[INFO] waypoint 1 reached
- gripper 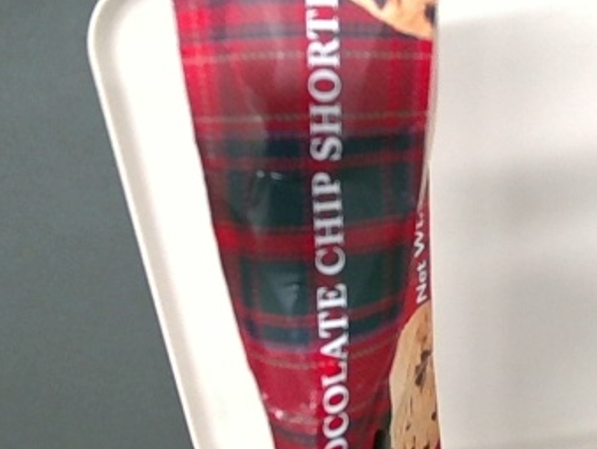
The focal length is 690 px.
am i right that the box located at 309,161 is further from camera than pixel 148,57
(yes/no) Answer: no
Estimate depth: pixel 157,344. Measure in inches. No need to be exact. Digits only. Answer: 16
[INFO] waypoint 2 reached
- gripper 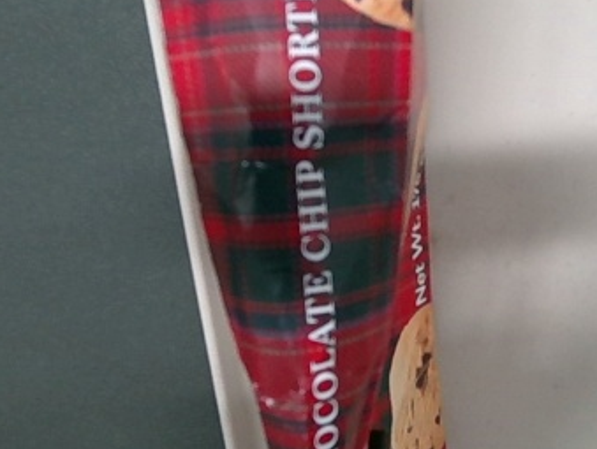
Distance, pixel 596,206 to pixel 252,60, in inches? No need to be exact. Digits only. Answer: 5
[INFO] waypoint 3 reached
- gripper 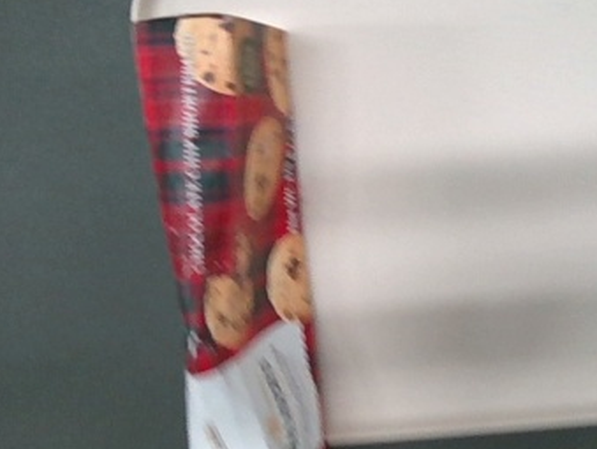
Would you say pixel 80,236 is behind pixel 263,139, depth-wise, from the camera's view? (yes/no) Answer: yes
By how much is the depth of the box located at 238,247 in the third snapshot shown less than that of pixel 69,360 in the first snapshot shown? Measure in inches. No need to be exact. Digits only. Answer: 5
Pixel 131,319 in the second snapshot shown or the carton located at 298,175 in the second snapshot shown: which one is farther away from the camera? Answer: pixel 131,319 in the second snapshot shown
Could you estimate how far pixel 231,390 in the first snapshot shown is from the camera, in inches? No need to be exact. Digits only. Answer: 16
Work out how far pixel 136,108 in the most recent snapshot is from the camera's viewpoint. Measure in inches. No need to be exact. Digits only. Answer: 15
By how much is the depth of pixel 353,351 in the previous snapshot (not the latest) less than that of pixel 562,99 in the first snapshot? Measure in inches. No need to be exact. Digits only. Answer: 9
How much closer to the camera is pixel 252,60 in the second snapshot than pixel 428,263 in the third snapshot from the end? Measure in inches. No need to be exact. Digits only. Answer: 4
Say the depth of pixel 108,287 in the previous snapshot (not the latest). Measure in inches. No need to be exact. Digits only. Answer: 9
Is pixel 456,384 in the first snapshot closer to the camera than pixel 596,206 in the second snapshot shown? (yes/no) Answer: no
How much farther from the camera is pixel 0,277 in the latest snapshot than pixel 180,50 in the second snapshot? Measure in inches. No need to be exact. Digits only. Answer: 12
